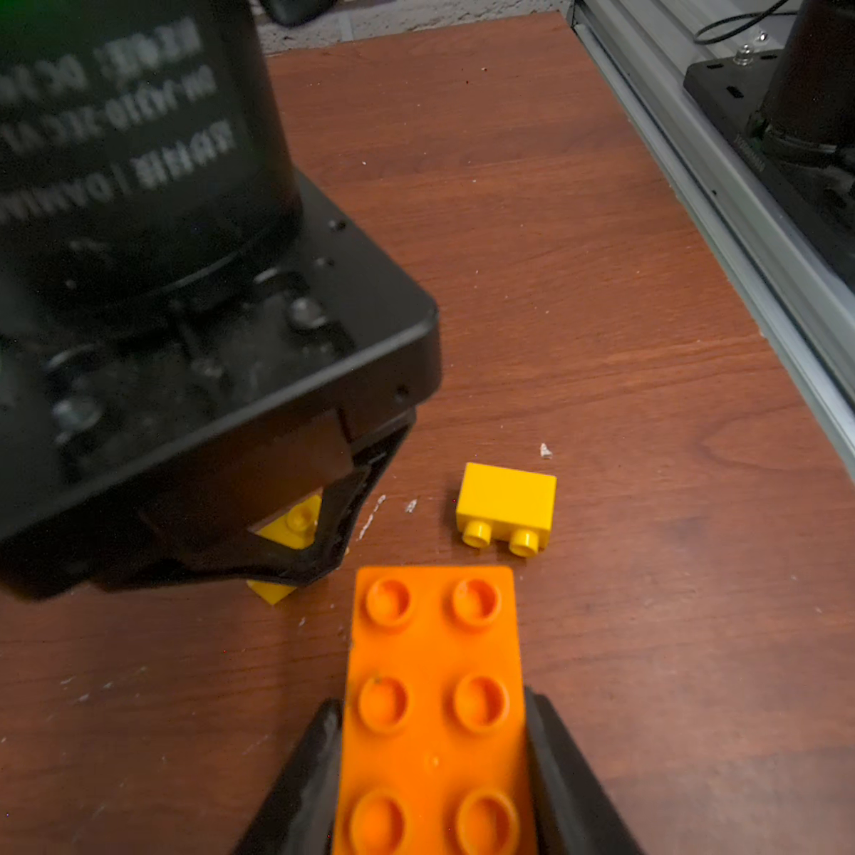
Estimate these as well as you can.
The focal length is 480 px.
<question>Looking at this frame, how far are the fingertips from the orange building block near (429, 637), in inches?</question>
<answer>Distance is 0.7in.</answer>
